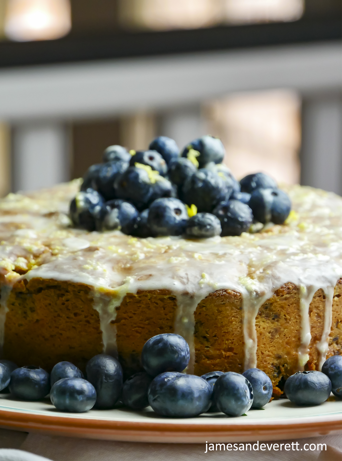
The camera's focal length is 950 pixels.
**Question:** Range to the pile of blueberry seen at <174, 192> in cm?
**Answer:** 36.9 cm.

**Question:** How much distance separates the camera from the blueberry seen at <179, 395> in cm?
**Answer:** 29.4 cm.

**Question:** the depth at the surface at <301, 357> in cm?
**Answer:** 32.8 cm.

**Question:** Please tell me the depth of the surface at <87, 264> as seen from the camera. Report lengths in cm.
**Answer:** 32.8 cm.

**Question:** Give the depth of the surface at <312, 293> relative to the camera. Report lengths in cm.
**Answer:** 32.7 cm.

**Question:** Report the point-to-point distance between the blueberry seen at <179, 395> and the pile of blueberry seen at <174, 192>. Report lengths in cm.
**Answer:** 10.0 cm.

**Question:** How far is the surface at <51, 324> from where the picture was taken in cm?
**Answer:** 33.0 cm.

